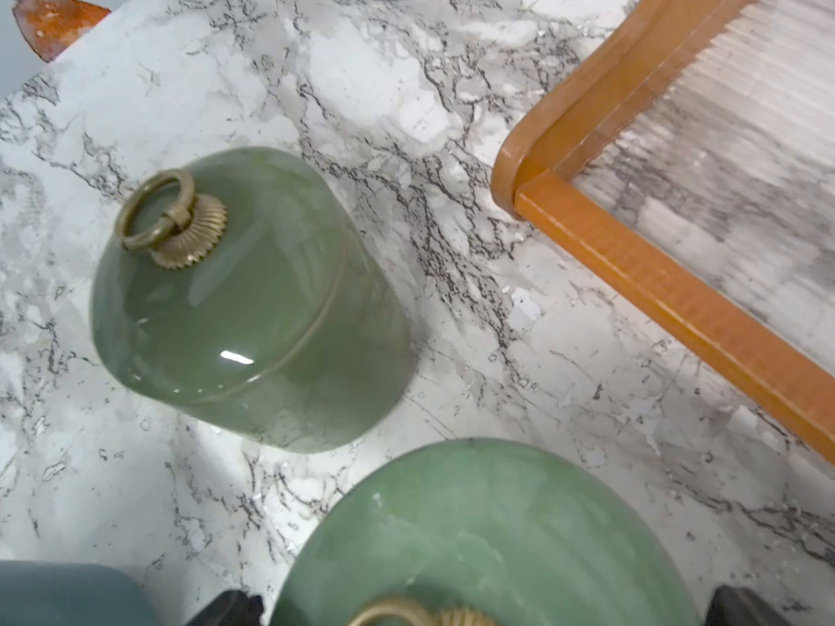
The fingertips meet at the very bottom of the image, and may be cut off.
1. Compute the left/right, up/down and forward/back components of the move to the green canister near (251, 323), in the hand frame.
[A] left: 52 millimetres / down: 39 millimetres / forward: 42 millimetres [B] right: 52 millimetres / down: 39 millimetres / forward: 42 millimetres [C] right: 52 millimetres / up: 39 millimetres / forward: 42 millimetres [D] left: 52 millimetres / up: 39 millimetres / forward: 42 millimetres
D
